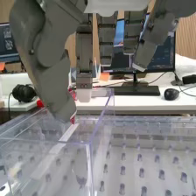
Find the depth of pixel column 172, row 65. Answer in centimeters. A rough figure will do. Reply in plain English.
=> The z-distance from the camera to pixel column 172, row 65 is 82cm.
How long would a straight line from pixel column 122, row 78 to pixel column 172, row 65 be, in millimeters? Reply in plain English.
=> Straight-line distance, pixel column 122, row 78 to pixel column 172, row 65: 551mm.
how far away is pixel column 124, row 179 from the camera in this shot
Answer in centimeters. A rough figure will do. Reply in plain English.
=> Pixel column 124, row 179 is at a depth of 15cm.
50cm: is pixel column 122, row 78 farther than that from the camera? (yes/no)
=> Yes
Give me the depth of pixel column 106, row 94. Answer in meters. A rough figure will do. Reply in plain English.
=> Pixel column 106, row 94 lies at roughly 0.28m from the camera.
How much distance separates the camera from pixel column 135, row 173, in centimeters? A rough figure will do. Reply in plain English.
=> Relative to the camera, pixel column 135, row 173 sits at a depth of 16cm.
